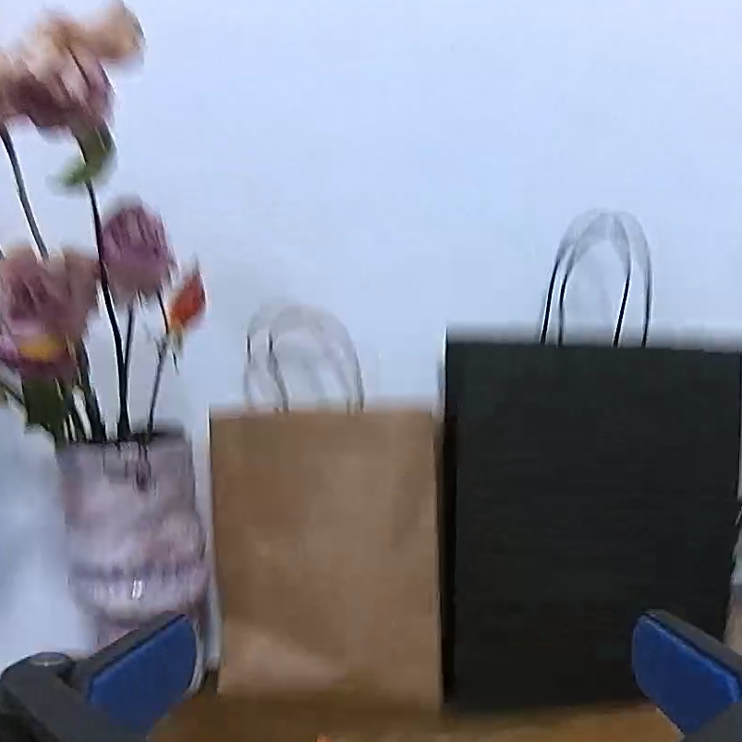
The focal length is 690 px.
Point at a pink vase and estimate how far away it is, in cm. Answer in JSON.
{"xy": [134, 529], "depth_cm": 52.7}
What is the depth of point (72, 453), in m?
0.516
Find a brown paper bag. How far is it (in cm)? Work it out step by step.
Position in the image: (324, 500)
Edges: (321, 316), (327, 696)
Apparent size = √((327 - 321)² + (696 - 316)²) = 380 px
True size ≈ 34.6 cm
Distance from the camera = focal length · true size / apparent size = 690 · 34.6 / 380 = 62.8 cm
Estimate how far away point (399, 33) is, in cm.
58.1
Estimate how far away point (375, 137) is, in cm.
59.8
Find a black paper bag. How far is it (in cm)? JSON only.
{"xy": [591, 470], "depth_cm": 54.7}
